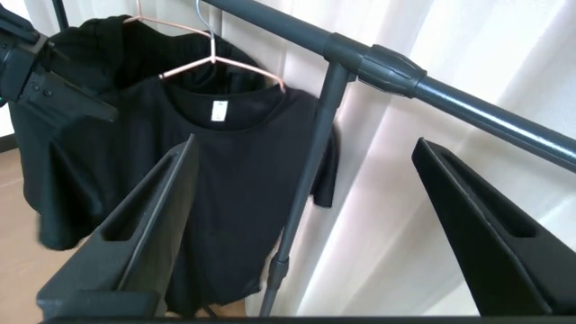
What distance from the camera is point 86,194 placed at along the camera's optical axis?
17.04 inches

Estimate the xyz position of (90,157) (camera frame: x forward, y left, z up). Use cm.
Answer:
(41.7, 28.0, 0.6)

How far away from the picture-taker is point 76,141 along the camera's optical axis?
1.315 ft

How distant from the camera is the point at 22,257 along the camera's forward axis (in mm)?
1163

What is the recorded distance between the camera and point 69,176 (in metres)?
0.415

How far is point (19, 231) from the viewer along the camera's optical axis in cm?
124.1

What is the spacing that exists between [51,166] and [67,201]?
62 mm

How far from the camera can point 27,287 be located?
1.087 meters

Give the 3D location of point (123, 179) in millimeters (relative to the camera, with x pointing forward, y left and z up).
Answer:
(453, 251, -28)

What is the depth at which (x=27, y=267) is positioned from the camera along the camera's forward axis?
113.8cm

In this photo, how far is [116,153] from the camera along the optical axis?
0.437 metres

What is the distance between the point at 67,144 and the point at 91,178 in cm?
6.0

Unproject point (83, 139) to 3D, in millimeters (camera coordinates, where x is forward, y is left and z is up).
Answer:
(404, 281, 32)

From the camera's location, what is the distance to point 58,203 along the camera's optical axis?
1.374ft
